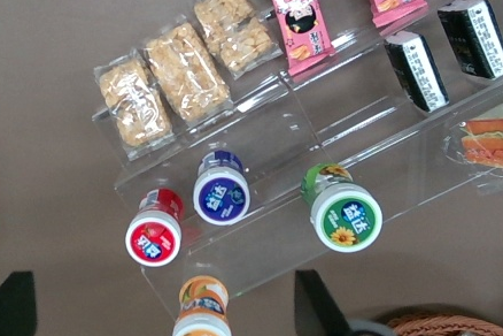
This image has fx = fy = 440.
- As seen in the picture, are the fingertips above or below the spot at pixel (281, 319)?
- Above.
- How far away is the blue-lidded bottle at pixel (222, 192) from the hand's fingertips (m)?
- 0.276 meters.
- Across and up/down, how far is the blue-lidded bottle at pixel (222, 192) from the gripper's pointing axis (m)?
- Right: 0.033 meters, down: 0.049 meters.
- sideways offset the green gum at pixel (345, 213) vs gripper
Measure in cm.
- Right: 12.9 centimeters.
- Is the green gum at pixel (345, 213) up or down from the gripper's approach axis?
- Down.
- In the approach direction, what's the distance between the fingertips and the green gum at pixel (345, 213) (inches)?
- 7.9 inches.
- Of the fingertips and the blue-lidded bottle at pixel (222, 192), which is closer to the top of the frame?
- The blue-lidded bottle at pixel (222, 192).
